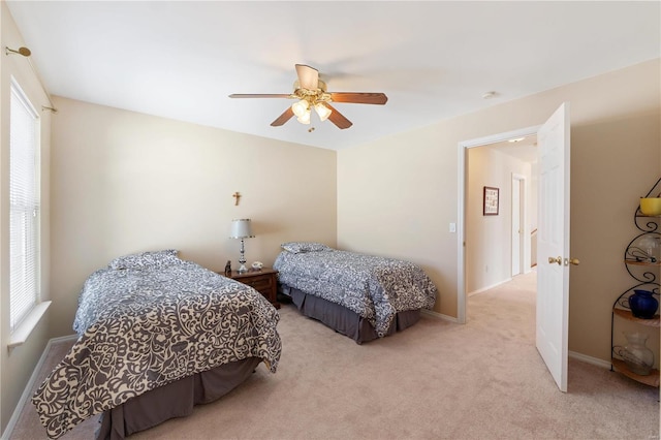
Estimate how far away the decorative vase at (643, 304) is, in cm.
197.1
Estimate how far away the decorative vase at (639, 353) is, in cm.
207.8
